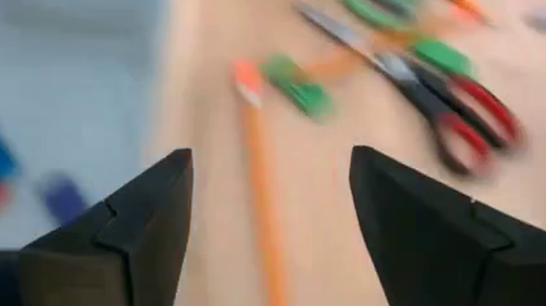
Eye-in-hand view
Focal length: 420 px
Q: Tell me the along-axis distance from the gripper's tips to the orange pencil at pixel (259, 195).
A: 0.131 metres
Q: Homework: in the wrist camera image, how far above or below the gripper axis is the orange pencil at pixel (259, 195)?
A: 0.101 metres down
